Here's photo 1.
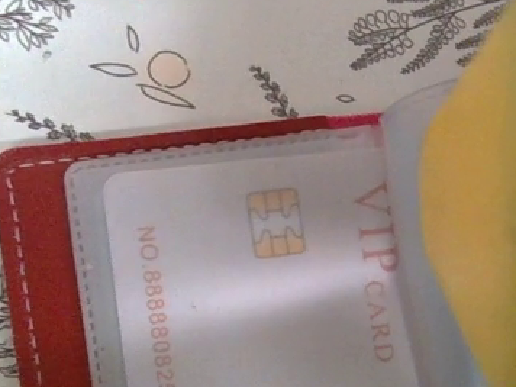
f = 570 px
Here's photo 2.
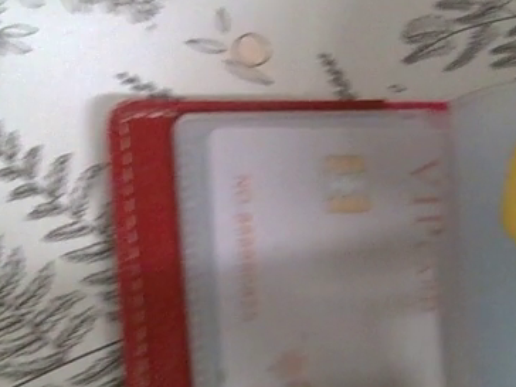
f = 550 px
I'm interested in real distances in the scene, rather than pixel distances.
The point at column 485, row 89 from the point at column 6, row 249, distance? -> 4.2 inches
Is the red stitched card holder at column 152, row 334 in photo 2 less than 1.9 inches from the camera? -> nope
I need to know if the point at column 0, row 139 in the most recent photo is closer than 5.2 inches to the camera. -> yep
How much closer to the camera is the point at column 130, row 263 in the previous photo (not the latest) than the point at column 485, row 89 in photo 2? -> 1.4 inches
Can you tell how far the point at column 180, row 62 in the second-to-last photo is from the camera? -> 4.3 inches
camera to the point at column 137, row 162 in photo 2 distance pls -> 4.0 inches
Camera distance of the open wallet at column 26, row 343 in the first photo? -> 3.6 inches
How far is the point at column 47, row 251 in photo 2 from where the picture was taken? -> 4.0 inches
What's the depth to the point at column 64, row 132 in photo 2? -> 4.2 inches
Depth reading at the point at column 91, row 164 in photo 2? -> 4.2 inches
